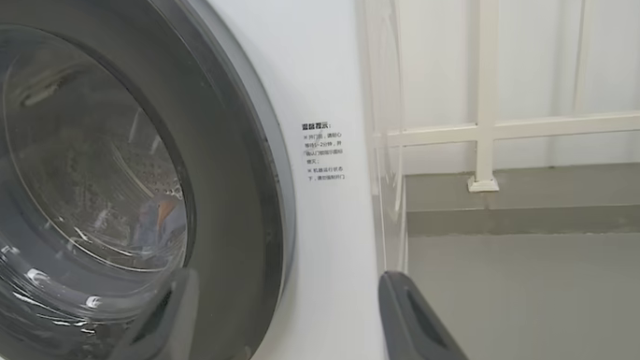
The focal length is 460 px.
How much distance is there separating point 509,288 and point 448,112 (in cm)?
40.5

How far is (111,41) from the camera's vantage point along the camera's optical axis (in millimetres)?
306

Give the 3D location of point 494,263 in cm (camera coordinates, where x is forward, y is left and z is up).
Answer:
(98.8, -36.6, -17.6)

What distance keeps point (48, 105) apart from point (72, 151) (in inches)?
2.13

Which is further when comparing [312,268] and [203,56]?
[312,268]

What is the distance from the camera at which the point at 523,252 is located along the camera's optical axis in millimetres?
1006

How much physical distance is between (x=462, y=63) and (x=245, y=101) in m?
0.832

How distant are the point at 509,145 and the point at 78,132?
37.95 inches

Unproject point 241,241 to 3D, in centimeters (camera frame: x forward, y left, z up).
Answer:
(32.8, 5.7, -4.5)

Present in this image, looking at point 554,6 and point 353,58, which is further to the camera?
point 554,6

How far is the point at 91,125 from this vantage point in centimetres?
43.9

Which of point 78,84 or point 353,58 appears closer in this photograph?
point 353,58

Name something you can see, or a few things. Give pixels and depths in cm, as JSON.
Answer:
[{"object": "white railing", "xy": [611, 121], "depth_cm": 100.9}]

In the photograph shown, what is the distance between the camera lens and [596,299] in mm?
848

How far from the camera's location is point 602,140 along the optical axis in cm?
109.0

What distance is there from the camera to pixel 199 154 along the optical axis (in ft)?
1.027

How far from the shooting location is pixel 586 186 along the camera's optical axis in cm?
105.7

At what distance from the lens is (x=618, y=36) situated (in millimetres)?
966
